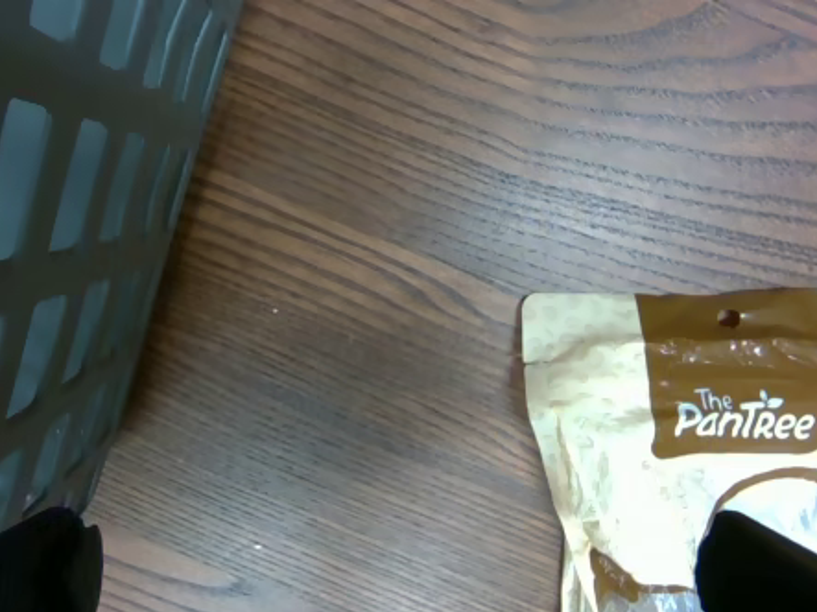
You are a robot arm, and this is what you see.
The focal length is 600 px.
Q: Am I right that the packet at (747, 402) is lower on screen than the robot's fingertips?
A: No.
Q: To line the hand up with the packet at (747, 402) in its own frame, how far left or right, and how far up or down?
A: It's 5.3 inches to the right and 1.8 inches down in the gripper's frame.
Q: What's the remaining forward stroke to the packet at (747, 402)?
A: 4.5 inches along the approach axis.
